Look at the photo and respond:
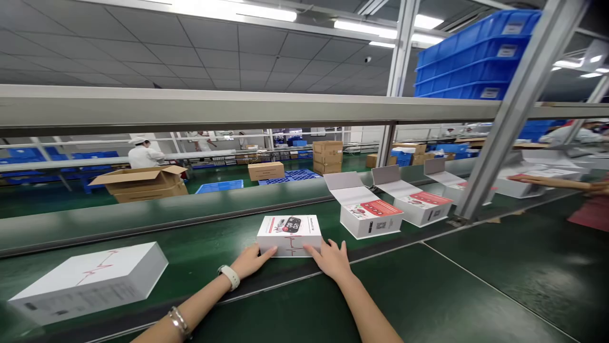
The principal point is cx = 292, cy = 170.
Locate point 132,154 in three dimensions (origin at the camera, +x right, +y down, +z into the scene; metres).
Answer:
(-2.403, -0.311, 2.221)

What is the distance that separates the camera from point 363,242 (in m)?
0.493

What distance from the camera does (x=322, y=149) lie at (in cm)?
290.4

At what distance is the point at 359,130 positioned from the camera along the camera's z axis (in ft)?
17.522

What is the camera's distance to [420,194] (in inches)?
23.34

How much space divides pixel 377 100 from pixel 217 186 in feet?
5.332

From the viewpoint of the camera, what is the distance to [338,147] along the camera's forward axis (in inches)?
113.65

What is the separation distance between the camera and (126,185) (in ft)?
5.714

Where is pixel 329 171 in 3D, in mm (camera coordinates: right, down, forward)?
(772, 27, 3029)

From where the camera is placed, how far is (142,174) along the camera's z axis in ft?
5.659

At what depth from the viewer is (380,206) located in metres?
0.505

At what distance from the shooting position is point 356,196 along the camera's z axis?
1.899 ft

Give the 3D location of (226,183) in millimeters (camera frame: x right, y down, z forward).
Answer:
(-673, 189, 1529)

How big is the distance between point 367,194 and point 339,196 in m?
0.124
